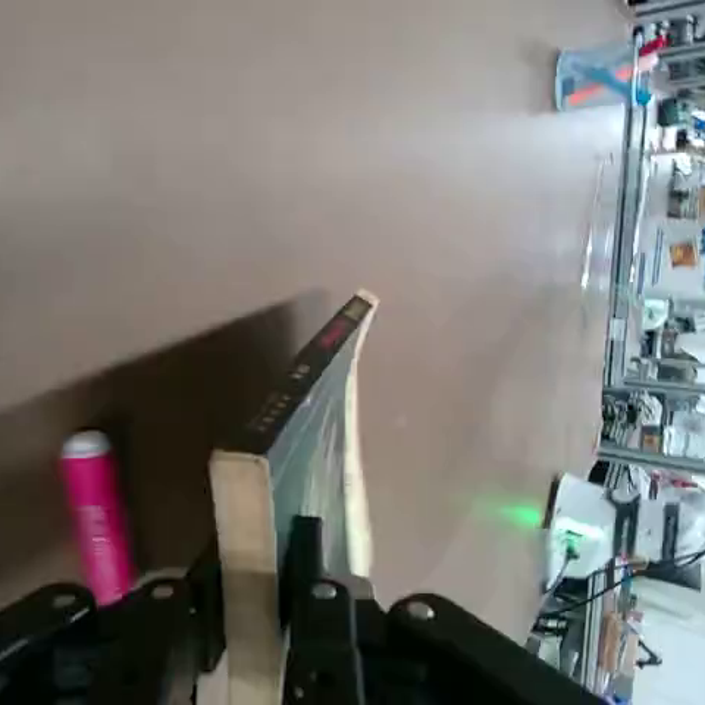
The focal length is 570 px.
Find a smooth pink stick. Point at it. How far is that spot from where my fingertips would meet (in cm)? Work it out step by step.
Where the fingertips would meet: at (270, 545), depth ≈ 15.6 cm
Smooth pink stick: at (99, 516), depth ≈ 20.8 cm
Ahead = object depth - fingertip depth = 20.8 - 15.6 = 5.2 cm
Right of the fingertips ≈ -6.5 cm
Down from the fingertips ≈ 0.6 cm
Straight-line distance = √(ahead² + right² + down²) = √(5.2² + (-6.5)² + 0.6²) = 8.3 cm
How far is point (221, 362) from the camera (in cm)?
27.1
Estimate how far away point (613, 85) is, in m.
0.778
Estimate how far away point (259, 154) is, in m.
0.279
